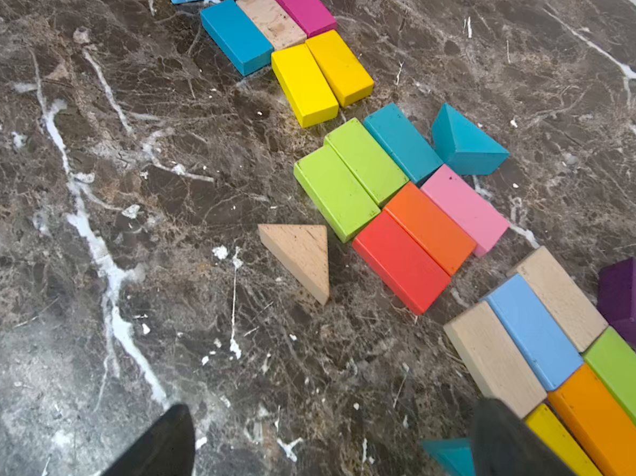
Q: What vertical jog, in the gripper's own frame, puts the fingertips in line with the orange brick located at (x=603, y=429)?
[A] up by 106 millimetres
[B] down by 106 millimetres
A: B
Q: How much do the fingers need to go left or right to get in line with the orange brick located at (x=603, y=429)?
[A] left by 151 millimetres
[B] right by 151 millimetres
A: B
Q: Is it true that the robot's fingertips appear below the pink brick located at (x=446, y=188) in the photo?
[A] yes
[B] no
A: A
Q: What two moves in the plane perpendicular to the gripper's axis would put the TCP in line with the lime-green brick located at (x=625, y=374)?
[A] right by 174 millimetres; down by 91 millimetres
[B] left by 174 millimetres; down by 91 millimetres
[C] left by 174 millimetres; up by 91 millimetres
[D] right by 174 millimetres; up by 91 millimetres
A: A
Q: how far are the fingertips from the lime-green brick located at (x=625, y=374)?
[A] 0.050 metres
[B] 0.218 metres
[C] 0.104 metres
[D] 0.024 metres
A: B
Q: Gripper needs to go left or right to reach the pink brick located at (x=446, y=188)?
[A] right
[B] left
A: A
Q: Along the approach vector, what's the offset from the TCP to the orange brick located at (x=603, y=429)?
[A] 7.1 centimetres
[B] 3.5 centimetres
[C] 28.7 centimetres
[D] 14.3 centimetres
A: A
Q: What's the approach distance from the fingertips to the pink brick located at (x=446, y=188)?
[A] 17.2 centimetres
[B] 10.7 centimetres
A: A
